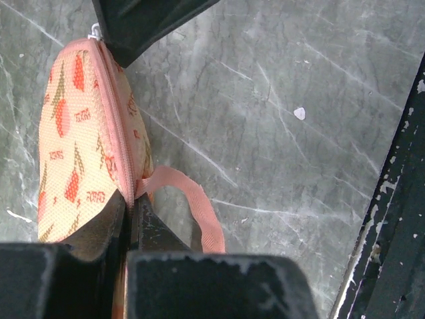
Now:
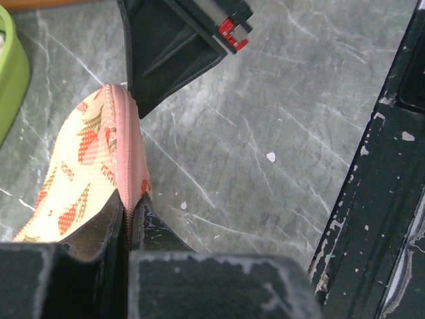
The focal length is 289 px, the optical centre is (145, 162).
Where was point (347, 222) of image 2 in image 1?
[402, 181]
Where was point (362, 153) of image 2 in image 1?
[420, 89]
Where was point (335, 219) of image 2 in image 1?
[386, 180]
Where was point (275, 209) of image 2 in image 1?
[311, 177]
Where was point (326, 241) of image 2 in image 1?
[376, 207]
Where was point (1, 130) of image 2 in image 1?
out of view
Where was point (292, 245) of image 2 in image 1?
[335, 217]
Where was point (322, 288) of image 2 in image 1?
[373, 259]
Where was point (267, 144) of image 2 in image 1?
[294, 97]
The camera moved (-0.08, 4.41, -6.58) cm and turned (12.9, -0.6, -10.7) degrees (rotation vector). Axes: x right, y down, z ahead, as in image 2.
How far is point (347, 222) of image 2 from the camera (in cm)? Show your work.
Same point in image 1: (402, 181)
Lens distortion: small
Corrected for the turn = (402, 181) rotated by (-12.9, 0.6, 10.7) degrees = (409, 301)
Shift in y = 301 - 222 = 79 px
Pixels from centre = 301 - 162 = 139 px
Depth = (focal length * move down - pixels from centre * move ahead) / shift = (289 * 4.41 - 139 * (-6.58)) / 79 = (1274.49 - (-914.62)) / 79 = 2189.11 / 79 = 27.7 cm
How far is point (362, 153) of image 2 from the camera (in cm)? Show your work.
Same point in image 1: (420, 89)
Lens distortion: small
Corrected for the turn = (420, 89) rotated by (-12.9, 0.6, 10.7) degrees = (425, 207)
Shift in x = 425 - 362 = 63 px
Pixels from centre = 425 - 145 = 280 px
Depth = (focal length * move right - pixels from centre * move ahead) / shift = (289 * (-0.08) - 280 * (-6.58)) / 63 = (-23.12 - (-1842.4)) / 63 = 1819.28 / 63 = 28.9 cm
